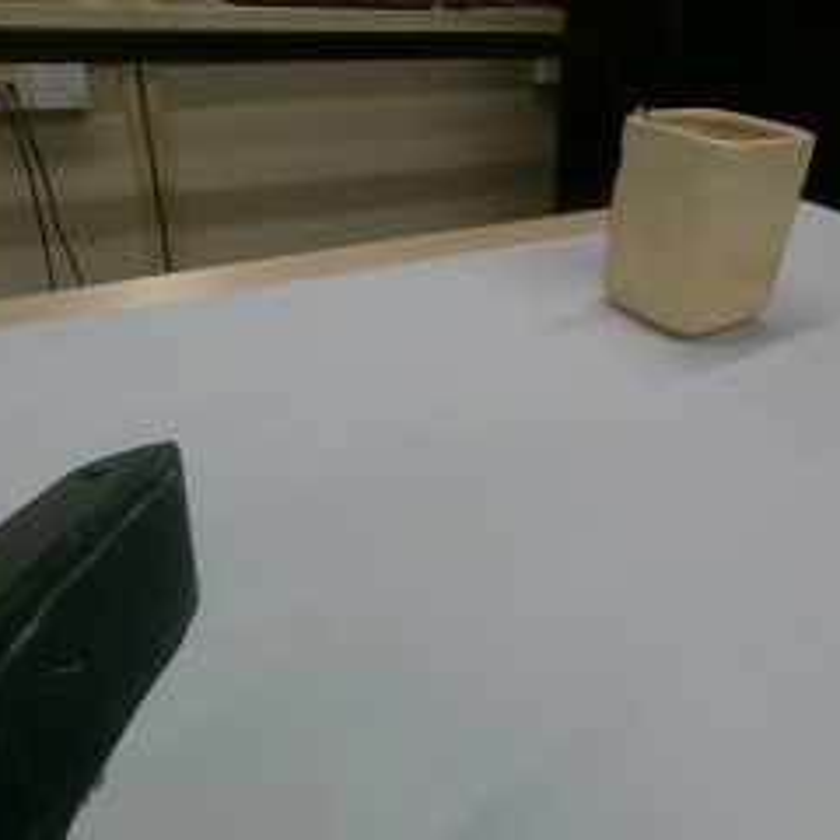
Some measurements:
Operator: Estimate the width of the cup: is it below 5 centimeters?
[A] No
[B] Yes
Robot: A
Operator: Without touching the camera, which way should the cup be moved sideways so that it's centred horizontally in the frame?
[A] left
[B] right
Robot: A
